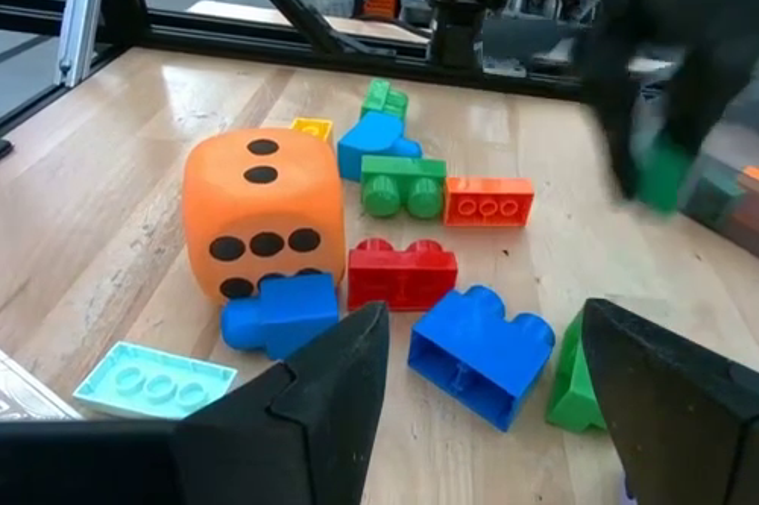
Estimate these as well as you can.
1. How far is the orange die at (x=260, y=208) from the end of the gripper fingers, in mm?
166 mm.
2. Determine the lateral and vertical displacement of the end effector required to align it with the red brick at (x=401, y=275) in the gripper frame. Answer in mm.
Left 31 mm, down 67 mm.
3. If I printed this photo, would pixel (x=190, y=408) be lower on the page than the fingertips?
Yes.
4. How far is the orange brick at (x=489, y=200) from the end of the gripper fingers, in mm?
253 mm.
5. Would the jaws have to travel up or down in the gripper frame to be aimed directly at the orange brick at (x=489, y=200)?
Down.
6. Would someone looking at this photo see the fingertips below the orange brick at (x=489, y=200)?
Yes.
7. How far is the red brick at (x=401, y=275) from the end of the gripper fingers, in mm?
179 mm.
